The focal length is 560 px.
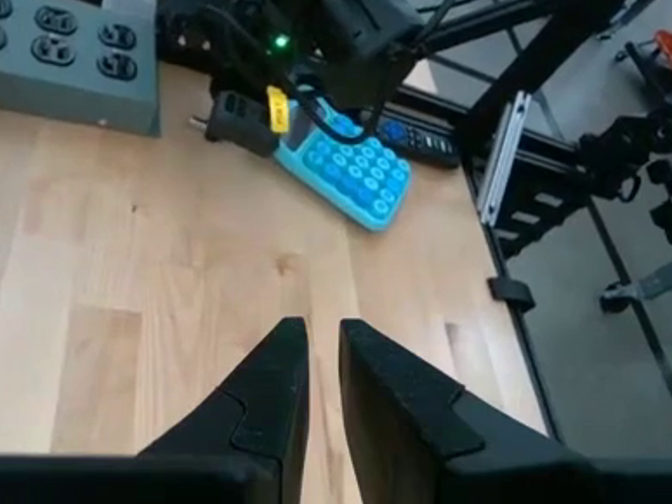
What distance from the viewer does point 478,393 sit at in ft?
1.696

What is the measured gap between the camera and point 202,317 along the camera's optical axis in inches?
16.46

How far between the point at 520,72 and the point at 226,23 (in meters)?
0.365

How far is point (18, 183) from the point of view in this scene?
0.399m

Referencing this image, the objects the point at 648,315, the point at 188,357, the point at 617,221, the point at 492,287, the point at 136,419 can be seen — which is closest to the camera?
the point at 136,419

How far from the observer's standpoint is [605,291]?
7.573 ft

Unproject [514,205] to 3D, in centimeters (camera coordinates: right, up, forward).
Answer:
(24.8, 6.5, 81.5)

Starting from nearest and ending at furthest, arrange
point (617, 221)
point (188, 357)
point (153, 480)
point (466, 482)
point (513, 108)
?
1. point (153, 480)
2. point (466, 482)
3. point (188, 357)
4. point (513, 108)
5. point (617, 221)

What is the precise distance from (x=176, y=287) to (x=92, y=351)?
0.081 meters

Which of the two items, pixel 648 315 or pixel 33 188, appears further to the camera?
pixel 648 315

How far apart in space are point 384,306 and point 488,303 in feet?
0.441

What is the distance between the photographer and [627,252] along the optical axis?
100.96 inches

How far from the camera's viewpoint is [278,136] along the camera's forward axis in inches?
17.05

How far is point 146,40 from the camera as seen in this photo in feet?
1.615

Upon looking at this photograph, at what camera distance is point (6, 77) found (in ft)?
1.324

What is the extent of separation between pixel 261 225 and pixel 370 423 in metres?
0.417

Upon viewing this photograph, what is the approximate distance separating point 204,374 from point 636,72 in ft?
14.201

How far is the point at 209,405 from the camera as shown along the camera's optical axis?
2.65 inches

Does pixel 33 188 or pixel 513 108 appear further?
pixel 513 108

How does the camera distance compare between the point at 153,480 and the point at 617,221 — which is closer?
the point at 153,480

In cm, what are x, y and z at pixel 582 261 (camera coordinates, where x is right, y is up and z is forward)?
(98.7, -3.7, 237.1)

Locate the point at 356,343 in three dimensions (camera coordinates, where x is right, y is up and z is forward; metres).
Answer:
(0.003, -0.015, 0.096)

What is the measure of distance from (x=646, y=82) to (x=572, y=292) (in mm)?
2258
